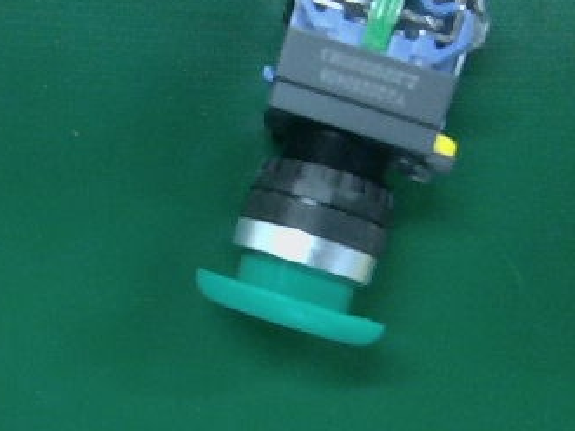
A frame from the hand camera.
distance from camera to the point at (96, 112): 7 in
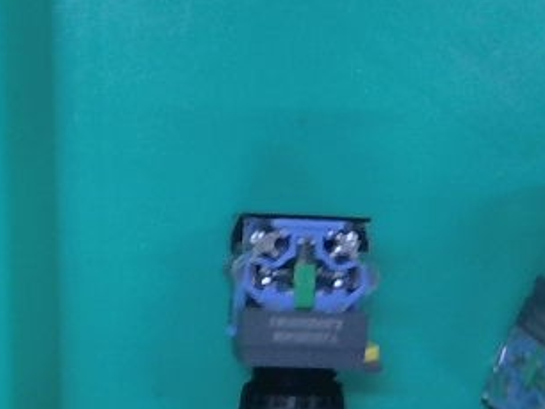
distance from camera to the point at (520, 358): 10 in
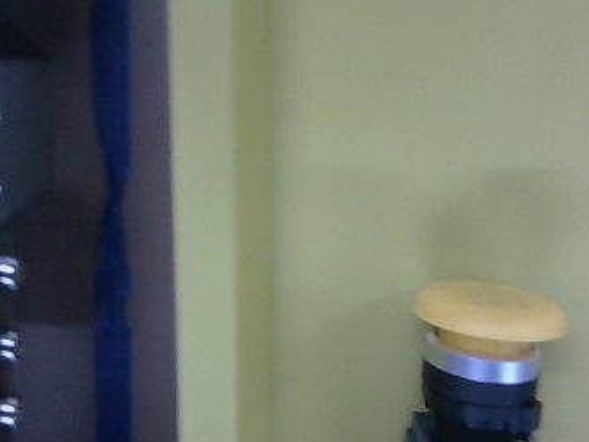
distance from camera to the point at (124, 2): 9 in
